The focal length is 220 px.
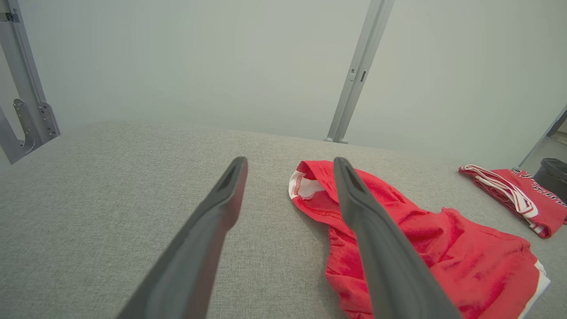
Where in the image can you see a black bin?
(553, 170)

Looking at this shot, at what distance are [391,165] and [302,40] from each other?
1.475ft

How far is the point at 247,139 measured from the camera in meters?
0.436

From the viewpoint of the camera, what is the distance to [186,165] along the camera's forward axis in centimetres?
32.5

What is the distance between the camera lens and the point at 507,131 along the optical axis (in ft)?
2.990

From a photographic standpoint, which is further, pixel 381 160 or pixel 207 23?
pixel 207 23

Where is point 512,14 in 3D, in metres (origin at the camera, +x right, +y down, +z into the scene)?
(0.763, -0.455, 0.665)

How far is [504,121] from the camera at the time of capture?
881 millimetres

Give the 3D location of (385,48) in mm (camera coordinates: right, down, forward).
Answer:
(334, -337, 693)

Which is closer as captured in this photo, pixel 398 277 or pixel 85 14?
pixel 398 277

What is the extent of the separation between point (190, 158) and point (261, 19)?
0.484 m

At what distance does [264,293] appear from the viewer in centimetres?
19.8

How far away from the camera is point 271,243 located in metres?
0.239

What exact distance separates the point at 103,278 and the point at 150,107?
2.140 feet

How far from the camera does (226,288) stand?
0.641ft

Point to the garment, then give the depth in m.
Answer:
(425,239), 0.225 m

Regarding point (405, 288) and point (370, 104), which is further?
point (370, 104)

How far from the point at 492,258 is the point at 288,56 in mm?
647

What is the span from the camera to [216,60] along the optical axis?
65.8 centimetres
